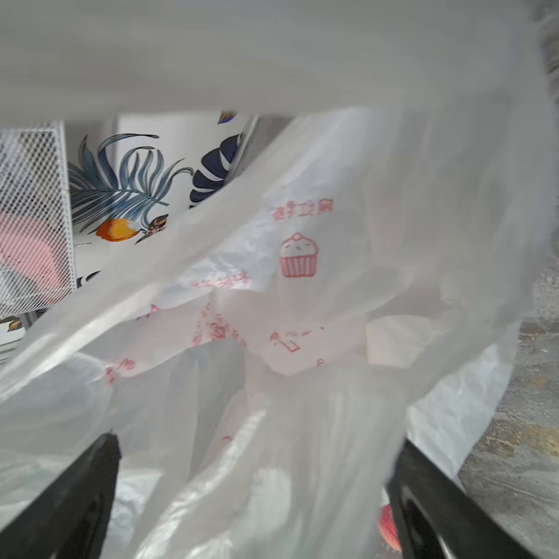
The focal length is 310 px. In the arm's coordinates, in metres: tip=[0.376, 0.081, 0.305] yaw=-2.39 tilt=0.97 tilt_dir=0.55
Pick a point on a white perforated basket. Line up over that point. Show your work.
White perforated basket: at (17, 199)
Going straight down, the gripper lands at: (552, 278)
Error right in the picture ≈ -0.371 m
Error up in the picture ≈ 0.048 m
Picture right, in the arm's axes = (cos(yaw), sin(yaw)) = (cos(-2.39), sin(-2.39)) = (-0.731, -0.683)
Picture up, in the arm's axes = (-sin(yaw), cos(yaw)) = (0.683, -0.731)
Move = error right · picture right + error up · picture up = -0.371 · (-0.731, -0.683) + 0.048 · (0.683, -0.731) = (0.304, 0.218) m
New position = tip + move = (0.376, 0.081) + (0.304, 0.218) = (0.680, 0.299) m
Distance to move = √(0.304² + 0.218²) = 0.374 m
Lined up to begin with (within 0.02 m)? 0.374 ≥ 0.02, so no
